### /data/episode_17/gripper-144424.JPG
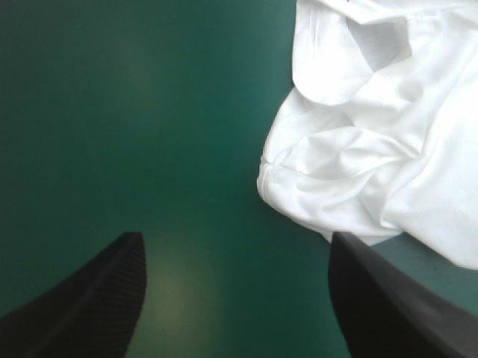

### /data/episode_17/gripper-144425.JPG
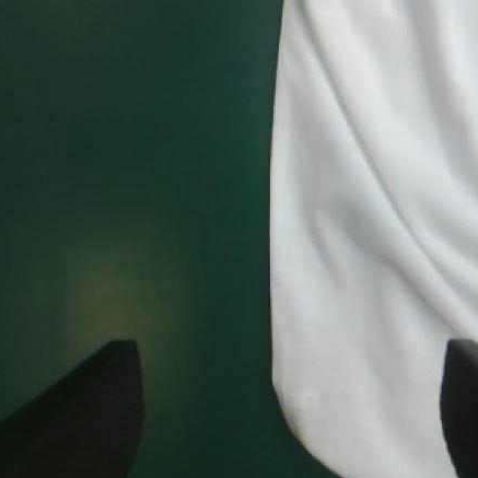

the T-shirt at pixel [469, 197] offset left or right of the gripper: 0.085 meters to the right
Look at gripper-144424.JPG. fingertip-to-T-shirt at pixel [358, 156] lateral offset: 0.100 meters to the right
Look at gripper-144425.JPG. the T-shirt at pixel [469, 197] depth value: 0.258 meters
